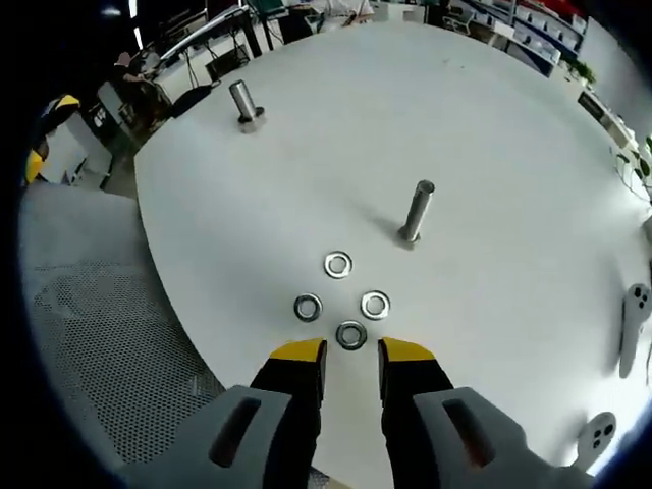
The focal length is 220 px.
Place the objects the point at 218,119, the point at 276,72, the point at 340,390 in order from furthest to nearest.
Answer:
the point at 276,72 → the point at 218,119 → the point at 340,390

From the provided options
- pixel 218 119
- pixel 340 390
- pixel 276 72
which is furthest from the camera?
pixel 276 72

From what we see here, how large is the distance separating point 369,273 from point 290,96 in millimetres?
267

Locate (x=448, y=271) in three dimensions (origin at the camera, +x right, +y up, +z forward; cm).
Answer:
(7.4, -1.8, 13.7)

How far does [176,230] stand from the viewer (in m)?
0.176

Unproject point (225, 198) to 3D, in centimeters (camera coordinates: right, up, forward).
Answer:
(-11.2, 4.6, 18.2)

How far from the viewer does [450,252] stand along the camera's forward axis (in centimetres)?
14.2

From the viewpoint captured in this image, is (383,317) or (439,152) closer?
(383,317)

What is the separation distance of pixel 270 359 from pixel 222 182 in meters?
0.184

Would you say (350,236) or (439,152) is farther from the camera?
(439,152)

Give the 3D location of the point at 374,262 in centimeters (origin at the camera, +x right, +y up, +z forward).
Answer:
(2.2, -1.1, 14.5)

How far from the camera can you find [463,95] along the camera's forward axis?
0.223m

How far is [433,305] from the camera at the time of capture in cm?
13.0

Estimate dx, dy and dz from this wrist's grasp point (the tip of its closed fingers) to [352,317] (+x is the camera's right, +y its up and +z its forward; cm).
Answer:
(-0.5, 1.0, 0.5)

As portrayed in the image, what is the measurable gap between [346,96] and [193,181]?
0.713ft

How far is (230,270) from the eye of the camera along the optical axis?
6.04 inches

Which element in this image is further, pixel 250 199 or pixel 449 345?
pixel 250 199

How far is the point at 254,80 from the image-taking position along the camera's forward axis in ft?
0.977

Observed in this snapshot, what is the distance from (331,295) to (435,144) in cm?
17.2

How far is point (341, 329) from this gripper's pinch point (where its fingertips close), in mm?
12

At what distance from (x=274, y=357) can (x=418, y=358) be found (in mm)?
62

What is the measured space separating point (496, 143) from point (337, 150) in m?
0.185

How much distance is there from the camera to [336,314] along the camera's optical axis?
0.134 m

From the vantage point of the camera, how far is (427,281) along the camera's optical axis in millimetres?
136

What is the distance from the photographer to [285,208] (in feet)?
0.555

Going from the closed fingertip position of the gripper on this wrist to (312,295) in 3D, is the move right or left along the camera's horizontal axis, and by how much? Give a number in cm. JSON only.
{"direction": "left", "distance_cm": 3.1}

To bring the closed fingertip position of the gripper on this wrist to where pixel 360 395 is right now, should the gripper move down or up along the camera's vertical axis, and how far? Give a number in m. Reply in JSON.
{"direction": "down", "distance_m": 0.040}
